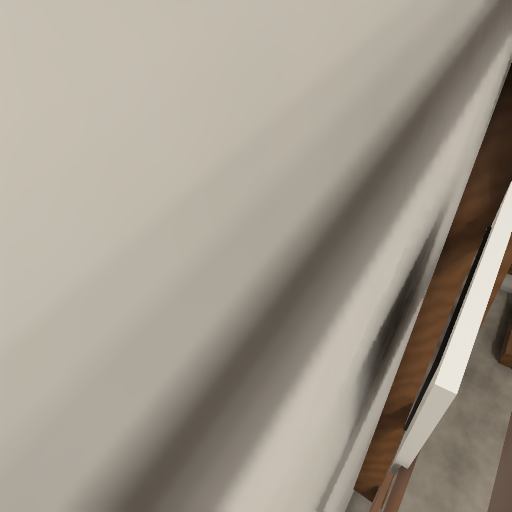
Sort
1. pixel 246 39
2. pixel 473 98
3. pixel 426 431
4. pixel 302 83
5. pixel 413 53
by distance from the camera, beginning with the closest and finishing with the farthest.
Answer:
pixel 246 39 → pixel 302 83 → pixel 413 53 → pixel 426 431 → pixel 473 98

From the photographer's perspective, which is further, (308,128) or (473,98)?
(473,98)

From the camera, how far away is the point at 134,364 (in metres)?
0.071

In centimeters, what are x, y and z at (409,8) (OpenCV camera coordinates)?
(5.5, -8.9, 12.8)

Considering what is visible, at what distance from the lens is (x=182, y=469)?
104 mm

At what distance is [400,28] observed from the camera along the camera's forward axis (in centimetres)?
12.7

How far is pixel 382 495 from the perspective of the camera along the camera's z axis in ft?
2.556

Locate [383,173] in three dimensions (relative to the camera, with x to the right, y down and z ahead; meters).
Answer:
(0.063, -0.041, 0.173)

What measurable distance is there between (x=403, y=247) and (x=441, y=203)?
170mm

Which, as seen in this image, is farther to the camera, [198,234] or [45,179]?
[198,234]

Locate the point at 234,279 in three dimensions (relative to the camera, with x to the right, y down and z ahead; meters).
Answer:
(-0.006, 0.006, 0.092)

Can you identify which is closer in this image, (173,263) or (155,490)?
(173,263)

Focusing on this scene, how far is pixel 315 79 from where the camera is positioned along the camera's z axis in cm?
9.1

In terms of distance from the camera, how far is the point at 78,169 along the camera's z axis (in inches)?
1.89

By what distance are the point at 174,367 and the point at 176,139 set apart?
0.052 meters

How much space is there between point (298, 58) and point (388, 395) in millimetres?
1021

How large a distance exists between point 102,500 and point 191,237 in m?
0.061

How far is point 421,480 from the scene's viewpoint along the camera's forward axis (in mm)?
1252

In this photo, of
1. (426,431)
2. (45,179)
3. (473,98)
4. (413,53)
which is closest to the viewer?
(45,179)

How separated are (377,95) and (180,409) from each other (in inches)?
4.91

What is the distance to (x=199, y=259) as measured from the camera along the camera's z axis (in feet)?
0.252

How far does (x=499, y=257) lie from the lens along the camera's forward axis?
303 mm

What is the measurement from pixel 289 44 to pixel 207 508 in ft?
0.501
